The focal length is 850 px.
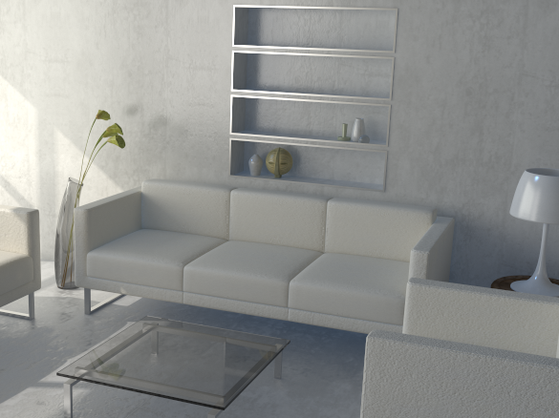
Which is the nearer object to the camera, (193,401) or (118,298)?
(193,401)

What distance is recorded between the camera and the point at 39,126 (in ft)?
17.7

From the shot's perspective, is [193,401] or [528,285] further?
[528,285]

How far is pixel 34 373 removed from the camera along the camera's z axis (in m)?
3.77

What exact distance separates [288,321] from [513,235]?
1280mm

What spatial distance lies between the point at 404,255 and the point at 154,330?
144cm

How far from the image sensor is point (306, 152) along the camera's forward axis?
507cm

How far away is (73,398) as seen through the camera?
11.6 feet

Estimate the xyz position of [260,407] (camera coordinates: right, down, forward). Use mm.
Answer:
(-81, 837, 3554)

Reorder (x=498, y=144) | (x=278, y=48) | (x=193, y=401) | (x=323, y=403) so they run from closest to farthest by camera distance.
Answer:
1. (x=193, y=401)
2. (x=323, y=403)
3. (x=498, y=144)
4. (x=278, y=48)

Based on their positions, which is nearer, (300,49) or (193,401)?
(193,401)

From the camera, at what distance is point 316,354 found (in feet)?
13.7

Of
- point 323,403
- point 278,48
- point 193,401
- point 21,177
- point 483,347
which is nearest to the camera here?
point 483,347

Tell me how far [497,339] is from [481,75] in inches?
65.9

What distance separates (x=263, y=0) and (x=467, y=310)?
2.28m

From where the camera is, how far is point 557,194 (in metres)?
3.97

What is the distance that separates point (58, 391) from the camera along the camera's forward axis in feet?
11.8

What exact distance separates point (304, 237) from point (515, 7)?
62.9 inches

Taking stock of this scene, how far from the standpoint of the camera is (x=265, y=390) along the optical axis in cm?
372

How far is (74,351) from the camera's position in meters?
4.04

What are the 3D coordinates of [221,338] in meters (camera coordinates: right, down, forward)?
(-0.26, 0.58, 3.79)

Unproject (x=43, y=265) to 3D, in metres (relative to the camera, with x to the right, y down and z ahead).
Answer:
(-1.54, 0.37, 5.44)

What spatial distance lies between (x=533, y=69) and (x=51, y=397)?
2.83m
